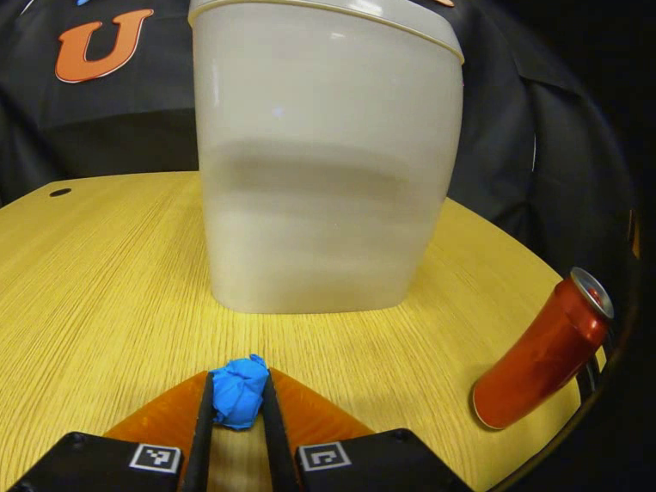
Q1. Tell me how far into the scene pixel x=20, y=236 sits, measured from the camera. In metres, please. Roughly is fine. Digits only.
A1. 0.20

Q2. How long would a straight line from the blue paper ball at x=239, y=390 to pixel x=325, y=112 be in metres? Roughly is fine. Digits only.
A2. 0.17

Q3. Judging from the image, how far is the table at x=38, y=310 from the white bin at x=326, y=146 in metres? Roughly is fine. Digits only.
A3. 0.26

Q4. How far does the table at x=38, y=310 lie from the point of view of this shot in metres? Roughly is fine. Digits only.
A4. 0.12

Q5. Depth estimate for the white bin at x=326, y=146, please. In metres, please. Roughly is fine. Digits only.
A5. 0.14

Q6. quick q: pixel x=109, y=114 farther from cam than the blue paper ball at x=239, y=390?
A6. Yes.

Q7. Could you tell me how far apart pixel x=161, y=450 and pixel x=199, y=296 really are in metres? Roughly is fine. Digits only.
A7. 0.16

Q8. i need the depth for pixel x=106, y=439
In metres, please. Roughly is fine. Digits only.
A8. 0.04

